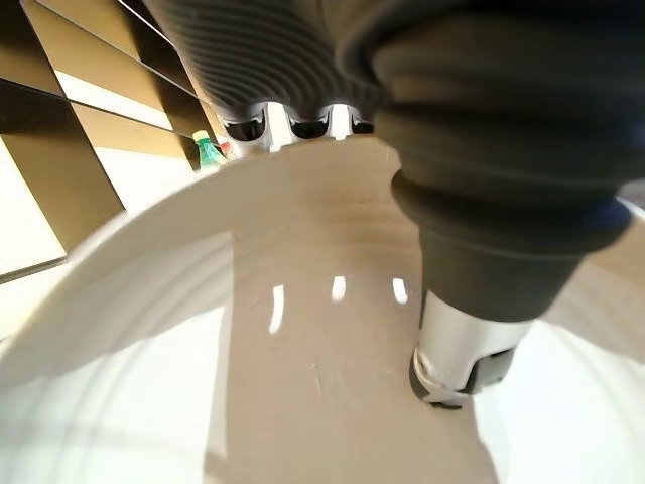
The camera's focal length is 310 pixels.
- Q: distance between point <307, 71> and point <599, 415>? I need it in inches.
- 5.3 in
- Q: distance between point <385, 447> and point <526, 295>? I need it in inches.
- 2.7 in
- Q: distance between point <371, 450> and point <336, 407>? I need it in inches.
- 0.7 in
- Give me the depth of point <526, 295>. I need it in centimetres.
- 6.9 cm
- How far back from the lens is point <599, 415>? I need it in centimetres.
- 10.1 cm
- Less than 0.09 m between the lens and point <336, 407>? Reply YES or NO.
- NO
